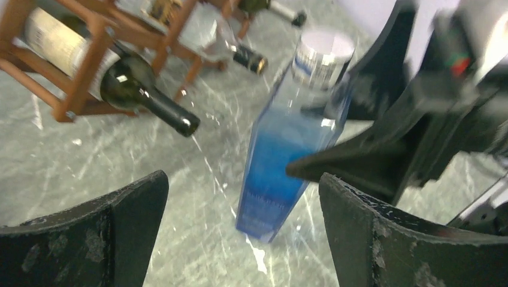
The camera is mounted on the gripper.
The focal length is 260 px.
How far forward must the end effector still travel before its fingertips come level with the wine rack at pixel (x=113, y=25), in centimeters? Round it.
19 centimeters
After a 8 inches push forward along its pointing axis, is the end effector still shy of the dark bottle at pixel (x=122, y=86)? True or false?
False
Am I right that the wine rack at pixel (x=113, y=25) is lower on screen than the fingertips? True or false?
False
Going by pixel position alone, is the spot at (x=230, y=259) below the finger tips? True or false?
True
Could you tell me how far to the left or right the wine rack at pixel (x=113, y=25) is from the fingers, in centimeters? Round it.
Left 14 centimeters
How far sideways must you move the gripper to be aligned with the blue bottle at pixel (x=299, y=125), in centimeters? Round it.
Right 4 centimeters
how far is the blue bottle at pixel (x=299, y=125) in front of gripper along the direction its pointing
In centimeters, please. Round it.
4 centimeters
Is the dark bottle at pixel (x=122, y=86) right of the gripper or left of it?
Left
